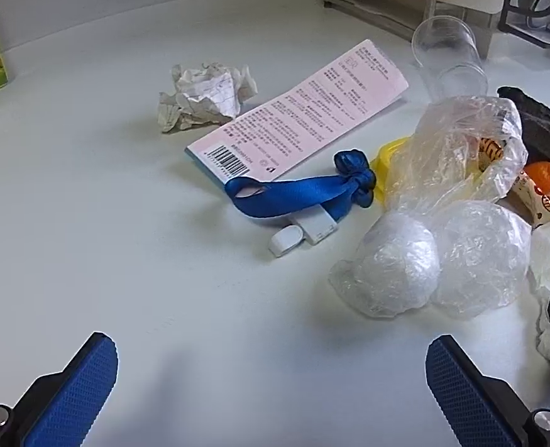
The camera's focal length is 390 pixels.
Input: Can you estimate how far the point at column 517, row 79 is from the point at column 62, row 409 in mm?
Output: 527mm
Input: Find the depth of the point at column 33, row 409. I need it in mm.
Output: 67mm
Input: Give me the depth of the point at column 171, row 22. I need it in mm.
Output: 463mm
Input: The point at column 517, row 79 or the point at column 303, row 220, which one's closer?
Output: The point at column 303, row 220
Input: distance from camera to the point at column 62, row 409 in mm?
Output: 74mm
